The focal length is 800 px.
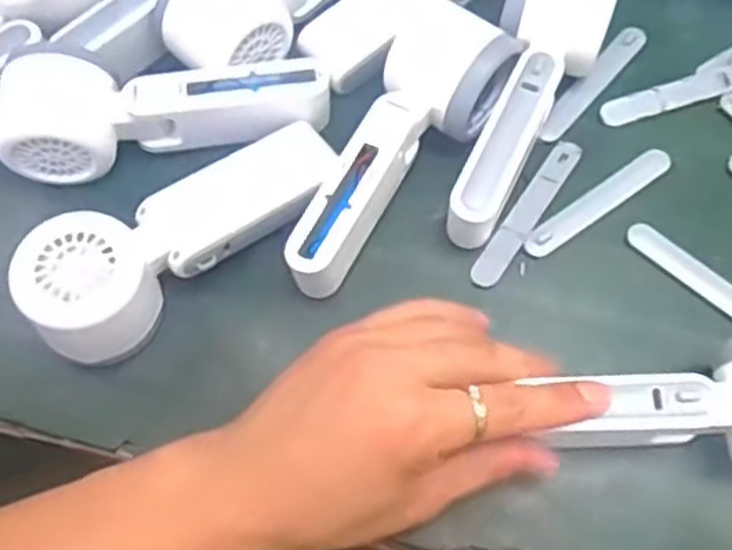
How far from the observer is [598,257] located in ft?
1.328

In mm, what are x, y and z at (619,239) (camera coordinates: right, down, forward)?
(130, -18, 406)

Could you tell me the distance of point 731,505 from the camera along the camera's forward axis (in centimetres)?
34.6

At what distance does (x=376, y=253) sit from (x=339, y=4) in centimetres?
15.0

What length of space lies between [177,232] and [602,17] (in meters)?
0.245

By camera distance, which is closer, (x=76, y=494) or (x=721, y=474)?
(x=76, y=494)

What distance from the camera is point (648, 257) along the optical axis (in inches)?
15.85

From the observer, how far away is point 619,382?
1.087ft

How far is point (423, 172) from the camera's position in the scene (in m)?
0.416

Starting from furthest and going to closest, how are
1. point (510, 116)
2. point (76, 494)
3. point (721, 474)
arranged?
1. point (510, 116)
2. point (721, 474)
3. point (76, 494)

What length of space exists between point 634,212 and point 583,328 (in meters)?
0.067

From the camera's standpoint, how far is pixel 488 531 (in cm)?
35.3

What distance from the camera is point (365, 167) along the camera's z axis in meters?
0.384

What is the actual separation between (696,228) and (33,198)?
13.99 inches

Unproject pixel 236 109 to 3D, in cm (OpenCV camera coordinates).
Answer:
(-6.8, -8.7, 41.8)

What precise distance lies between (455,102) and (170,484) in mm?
226

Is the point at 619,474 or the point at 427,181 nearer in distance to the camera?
the point at 619,474

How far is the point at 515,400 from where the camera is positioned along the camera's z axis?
1.017ft

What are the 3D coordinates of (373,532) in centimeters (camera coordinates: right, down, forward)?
(0.3, 10.1, 31.5)

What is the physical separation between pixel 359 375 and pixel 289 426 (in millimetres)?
33

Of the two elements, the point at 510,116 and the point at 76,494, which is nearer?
the point at 76,494

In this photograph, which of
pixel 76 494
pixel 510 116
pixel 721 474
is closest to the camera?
pixel 76 494

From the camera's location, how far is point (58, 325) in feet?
1.137
